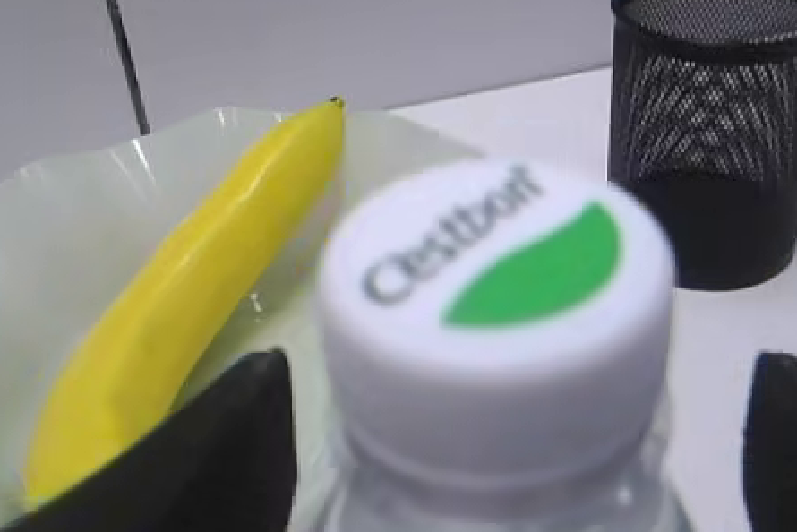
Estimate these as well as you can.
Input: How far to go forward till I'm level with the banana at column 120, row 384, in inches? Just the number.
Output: 5
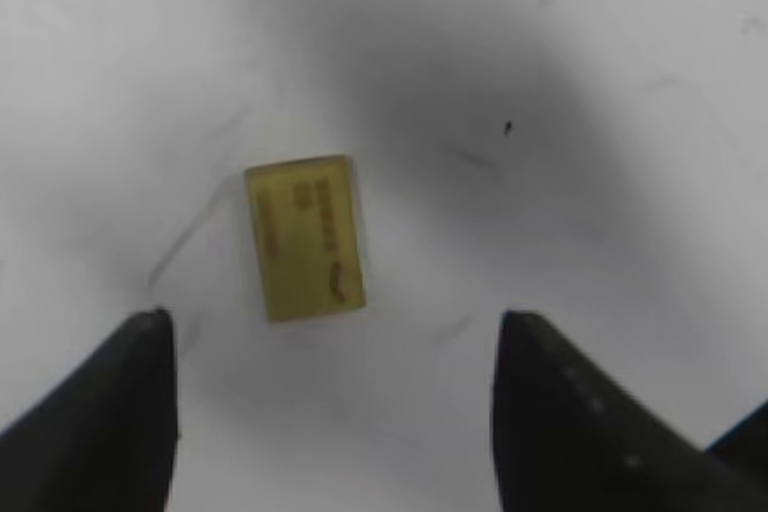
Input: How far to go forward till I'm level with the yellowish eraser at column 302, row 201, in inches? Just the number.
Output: 3
